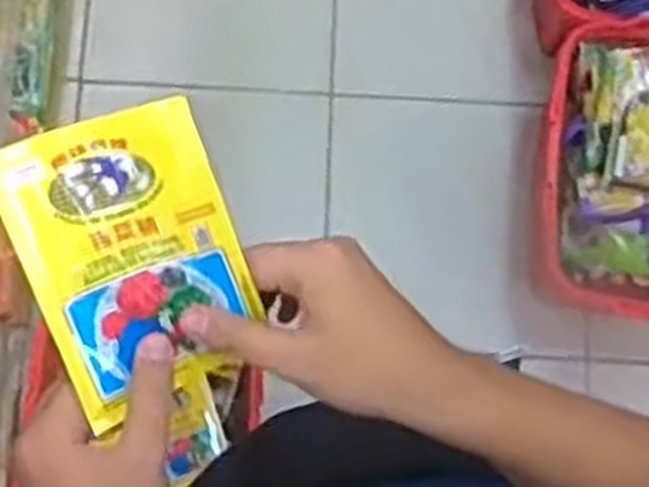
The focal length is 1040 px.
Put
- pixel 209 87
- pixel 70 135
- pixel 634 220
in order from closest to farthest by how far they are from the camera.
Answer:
pixel 70 135 → pixel 634 220 → pixel 209 87

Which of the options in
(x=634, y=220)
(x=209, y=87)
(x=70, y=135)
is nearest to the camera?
(x=70, y=135)

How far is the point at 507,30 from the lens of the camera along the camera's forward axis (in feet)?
5.863

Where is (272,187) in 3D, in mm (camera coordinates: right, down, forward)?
(-88, -95, 1757)

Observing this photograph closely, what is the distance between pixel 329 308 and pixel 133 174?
0.107 m

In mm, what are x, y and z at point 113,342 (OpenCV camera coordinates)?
(-97, 46, 477)

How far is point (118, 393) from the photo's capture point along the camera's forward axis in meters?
0.477

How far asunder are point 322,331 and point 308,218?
51.24 inches

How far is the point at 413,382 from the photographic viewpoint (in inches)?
18.85

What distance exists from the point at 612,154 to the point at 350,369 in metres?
1.021

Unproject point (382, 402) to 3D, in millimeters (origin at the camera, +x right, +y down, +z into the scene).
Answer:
(26, 72, 478)

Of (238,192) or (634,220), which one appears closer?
(634,220)

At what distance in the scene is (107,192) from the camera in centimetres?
46.8

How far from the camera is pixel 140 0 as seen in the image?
1.701 meters

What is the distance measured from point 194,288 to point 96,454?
0.088 meters

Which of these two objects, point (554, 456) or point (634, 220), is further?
point (634, 220)

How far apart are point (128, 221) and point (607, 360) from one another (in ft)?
4.369

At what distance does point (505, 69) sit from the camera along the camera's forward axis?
68.87 inches

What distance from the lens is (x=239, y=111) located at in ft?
5.629

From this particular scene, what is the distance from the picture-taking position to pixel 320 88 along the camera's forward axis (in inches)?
70.37

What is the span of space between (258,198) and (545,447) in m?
1.309

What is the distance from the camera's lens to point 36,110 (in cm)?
152.7

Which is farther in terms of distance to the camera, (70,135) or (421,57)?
(421,57)
